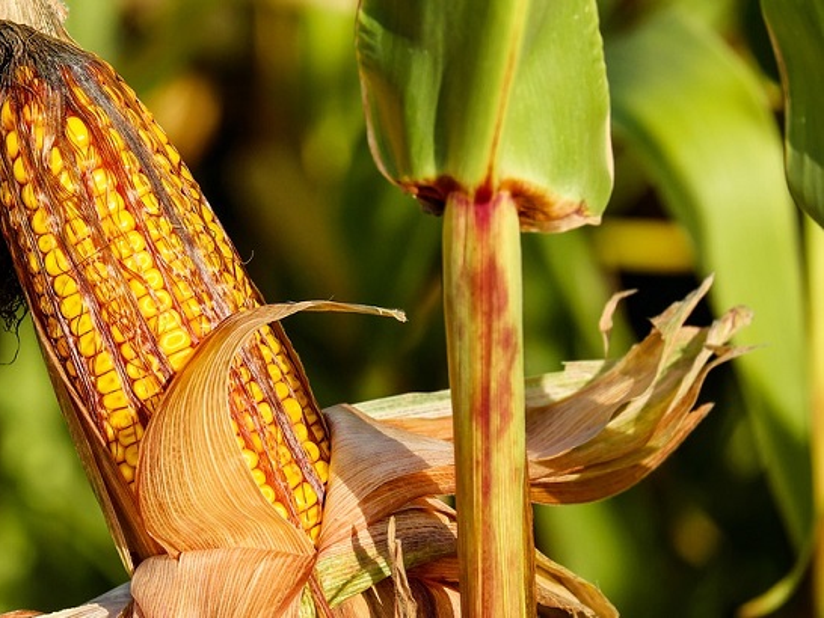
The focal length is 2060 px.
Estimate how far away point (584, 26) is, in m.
0.538
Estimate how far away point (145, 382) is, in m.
0.610
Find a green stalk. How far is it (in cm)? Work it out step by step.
Location: (488, 404)
Edges: (479, 193), (500, 615)
Span in the image = sqrt((500 - 479)^2 + (615 - 193)^2) = 423 px
Real span: about 11.3 cm
Distance = focal length * real span / span in the image = 2060 * 11.3 / 423 = 55.0 cm
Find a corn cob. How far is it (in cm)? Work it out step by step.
Location: (138, 272)
Edges: (11, 73), (314, 538)
Span in the image = sqrt((314 - 11)^2 + (538 - 73)^2) = 555 px
Real span: about 16.5 cm
Distance = focal length * real span / span in the image = 2060 * 16.5 / 555 = 61.2 cm
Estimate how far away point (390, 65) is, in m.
0.546
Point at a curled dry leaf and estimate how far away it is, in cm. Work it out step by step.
Location: (601, 409)
Edges: (362, 412), (743, 351)
Span in the image = sqrt((743 - 362)^2 + (412 - 351)^2) = 386 px
Real span: about 12.0 cm
Distance = focal length * real span / span in the image = 2060 * 12.0 / 386 = 64.0 cm
